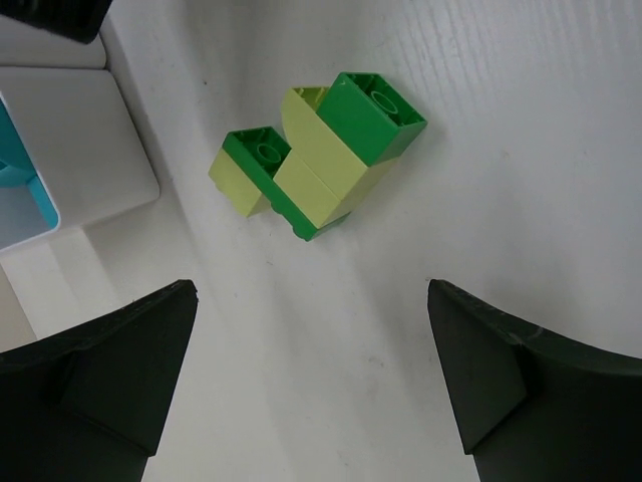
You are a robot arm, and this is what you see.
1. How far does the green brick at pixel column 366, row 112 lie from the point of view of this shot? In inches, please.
about 5.6 inches
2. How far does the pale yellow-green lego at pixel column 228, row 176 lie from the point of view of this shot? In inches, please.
about 7.6 inches
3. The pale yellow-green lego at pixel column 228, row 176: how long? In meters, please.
about 0.033 meters
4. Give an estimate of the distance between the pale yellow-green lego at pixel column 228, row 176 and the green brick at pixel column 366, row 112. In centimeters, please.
about 8.1 centimeters
